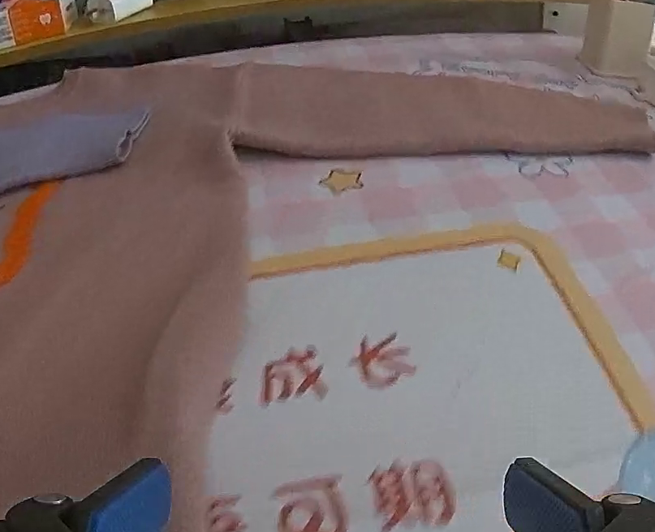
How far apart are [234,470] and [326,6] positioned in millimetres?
454

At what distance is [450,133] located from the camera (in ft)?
1.207

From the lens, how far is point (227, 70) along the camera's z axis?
1.506ft

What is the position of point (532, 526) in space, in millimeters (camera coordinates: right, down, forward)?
(40, 50, 105)

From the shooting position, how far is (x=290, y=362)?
243 mm

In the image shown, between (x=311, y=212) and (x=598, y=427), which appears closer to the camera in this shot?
(x=598, y=427)

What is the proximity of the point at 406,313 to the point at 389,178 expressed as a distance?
4.22 inches

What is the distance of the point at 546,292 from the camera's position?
0.266 m

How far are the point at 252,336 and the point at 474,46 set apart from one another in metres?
0.372

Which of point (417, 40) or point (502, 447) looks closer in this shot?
point (502, 447)

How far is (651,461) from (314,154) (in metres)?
0.251

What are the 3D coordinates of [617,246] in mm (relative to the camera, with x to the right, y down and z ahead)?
(150, -13, 290)

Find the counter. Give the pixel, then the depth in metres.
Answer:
(639,237), 0.295 metres

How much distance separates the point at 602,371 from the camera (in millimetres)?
229

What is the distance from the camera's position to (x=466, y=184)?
0.336 meters

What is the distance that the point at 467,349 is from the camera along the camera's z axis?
243 mm

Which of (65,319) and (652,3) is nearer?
(65,319)

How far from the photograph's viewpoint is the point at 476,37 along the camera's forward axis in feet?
1.713
